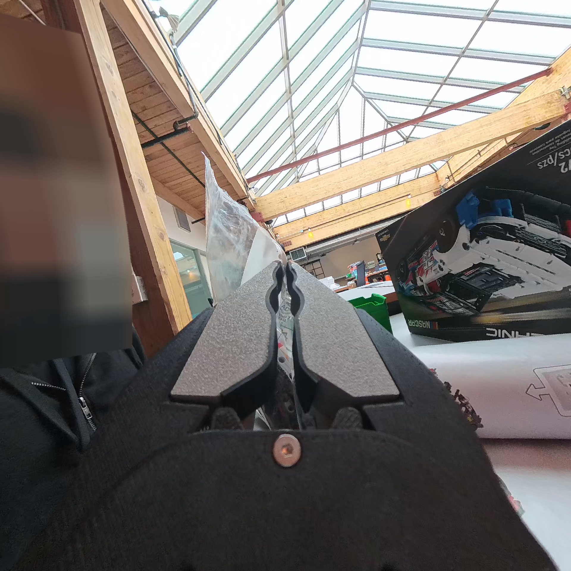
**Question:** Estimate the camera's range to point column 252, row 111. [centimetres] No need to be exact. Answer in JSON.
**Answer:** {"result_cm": 484}

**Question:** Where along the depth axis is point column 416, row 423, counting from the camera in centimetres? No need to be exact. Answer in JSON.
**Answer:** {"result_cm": 6}

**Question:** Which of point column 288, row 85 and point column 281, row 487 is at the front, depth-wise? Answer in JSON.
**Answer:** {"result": "point column 281, row 487"}

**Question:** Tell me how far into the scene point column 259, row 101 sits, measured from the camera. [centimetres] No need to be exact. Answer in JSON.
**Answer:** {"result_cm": 480}

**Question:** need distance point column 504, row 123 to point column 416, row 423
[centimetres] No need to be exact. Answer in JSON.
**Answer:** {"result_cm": 737}

